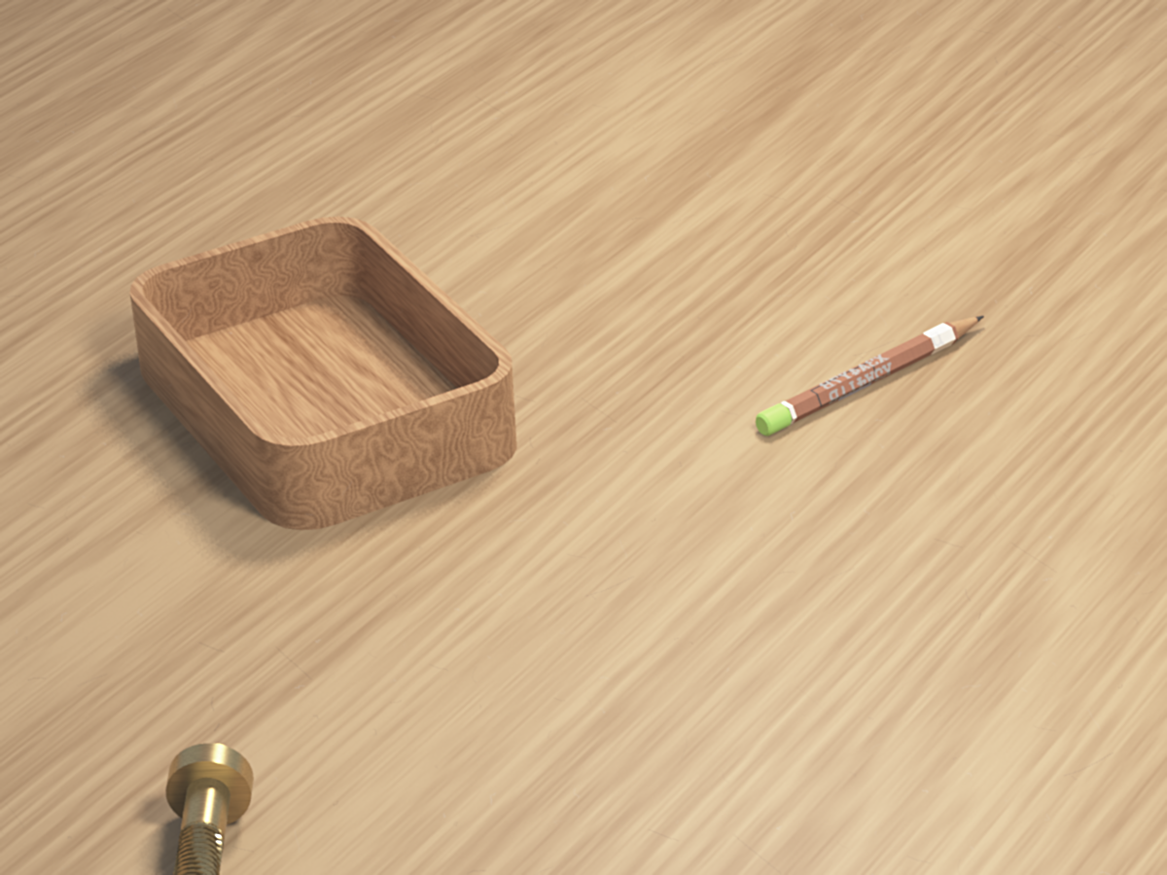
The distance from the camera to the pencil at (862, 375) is 1.31 meters.
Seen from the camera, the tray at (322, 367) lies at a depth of 1.34 meters.
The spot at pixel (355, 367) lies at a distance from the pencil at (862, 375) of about 0.22 meters.
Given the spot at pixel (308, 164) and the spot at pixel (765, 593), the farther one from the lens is the spot at pixel (308, 164).
